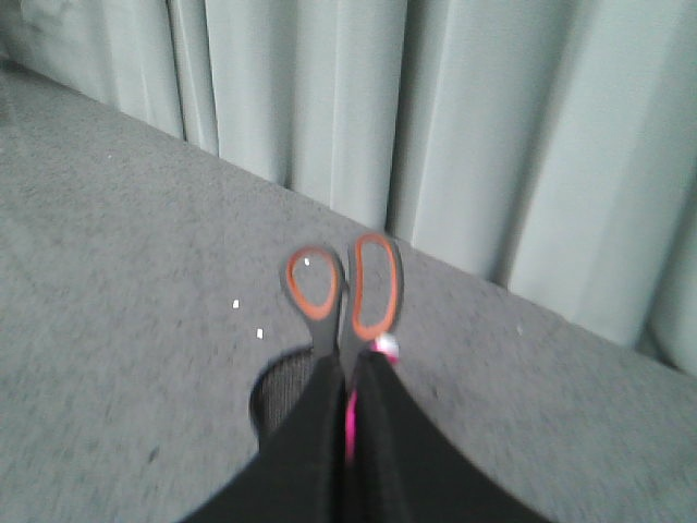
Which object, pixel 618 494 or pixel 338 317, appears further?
pixel 618 494

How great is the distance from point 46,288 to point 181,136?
0.34 metres

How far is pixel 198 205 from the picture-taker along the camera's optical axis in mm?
639

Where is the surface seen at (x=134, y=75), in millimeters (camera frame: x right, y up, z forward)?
(-316, 252, 779)

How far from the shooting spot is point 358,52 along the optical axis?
521mm

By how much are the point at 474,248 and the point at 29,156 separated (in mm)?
581

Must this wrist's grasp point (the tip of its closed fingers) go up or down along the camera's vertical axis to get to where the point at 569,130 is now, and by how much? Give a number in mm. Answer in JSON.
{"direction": "up", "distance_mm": 133}

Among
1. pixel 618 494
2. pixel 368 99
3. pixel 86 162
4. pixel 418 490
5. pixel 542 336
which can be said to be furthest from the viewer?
pixel 86 162

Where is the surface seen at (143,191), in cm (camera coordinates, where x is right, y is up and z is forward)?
(-25.6, 7.1, 65.5)

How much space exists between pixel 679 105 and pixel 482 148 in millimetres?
159

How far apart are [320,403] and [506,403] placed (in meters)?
0.39

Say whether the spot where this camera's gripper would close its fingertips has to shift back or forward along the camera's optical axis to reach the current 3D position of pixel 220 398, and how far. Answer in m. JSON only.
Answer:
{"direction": "forward", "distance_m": 0.299}

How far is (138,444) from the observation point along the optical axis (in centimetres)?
37.8

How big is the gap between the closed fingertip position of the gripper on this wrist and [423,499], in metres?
0.05

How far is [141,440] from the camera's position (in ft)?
1.25

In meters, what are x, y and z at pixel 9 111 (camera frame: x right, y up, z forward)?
(-0.515, 0.207, 0.807)

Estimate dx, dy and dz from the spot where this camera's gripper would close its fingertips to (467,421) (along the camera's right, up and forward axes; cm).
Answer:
(8.9, -10.2, 30.2)

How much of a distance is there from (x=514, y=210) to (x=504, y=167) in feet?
0.17

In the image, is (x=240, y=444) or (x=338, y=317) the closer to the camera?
(x=338, y=317)

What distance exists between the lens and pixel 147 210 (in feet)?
2.04

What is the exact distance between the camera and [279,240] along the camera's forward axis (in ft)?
1.95

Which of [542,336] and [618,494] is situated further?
[542,336]

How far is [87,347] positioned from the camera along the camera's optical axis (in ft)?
1.46

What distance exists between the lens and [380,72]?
1.732 ft

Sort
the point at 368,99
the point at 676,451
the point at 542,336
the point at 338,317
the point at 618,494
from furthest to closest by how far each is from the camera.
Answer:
1. the point at 368,99
2. the point at 542,336
3. the point at 676,451
4. the point at 618,494
5. the point at 338,317

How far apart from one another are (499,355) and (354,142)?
0.27 meters

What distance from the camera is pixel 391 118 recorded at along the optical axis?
0.56m
